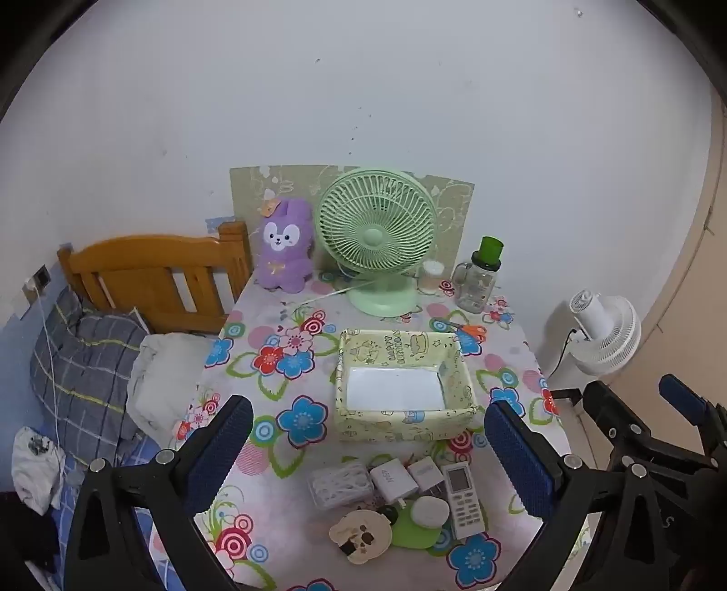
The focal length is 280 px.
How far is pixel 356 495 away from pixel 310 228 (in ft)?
1.784

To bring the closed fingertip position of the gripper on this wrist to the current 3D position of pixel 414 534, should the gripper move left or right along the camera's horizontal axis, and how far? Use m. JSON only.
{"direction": "right", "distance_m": 0.064}

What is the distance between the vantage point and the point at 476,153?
0.532m

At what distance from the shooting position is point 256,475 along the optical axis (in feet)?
1.125

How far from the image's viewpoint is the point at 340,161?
55.8 centimetres

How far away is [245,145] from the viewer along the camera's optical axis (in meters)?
0.514

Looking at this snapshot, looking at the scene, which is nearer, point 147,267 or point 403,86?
point 403,86

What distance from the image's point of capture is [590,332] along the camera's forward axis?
0.663 meters

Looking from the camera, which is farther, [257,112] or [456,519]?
[257,112]

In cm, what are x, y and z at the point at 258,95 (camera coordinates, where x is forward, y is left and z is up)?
(43.3, 23.8, 48.7)

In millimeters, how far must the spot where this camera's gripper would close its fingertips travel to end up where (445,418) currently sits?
263

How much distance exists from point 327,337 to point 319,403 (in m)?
0.156

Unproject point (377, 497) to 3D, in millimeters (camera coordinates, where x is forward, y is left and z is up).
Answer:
(339, -15, -256)

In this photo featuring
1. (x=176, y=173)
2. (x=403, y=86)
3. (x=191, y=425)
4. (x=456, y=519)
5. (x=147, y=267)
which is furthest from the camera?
(x=147, y=267)

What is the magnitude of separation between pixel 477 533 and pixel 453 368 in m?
0.274

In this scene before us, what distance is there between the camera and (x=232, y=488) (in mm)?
320

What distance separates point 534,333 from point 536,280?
0.838 feet

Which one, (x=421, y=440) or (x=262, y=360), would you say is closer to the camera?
(x=421, y=440)

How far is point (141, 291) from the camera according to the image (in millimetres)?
734

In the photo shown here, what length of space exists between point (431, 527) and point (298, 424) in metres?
0.258

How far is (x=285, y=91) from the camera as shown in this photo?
43.4 centimetres

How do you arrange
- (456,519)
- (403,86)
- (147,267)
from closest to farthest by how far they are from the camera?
1. (456,519)
2. (403,86)
3. (147,267)

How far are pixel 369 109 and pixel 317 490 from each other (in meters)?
0.699

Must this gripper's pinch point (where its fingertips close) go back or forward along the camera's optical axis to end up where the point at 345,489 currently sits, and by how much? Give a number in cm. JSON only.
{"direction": "forward", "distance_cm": 19.7}

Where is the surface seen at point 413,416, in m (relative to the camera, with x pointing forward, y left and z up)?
(0.341, -0.060, -0.127)

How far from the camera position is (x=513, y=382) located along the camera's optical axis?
505mm

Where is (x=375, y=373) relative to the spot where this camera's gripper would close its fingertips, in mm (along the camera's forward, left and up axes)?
(364, -16, -64)
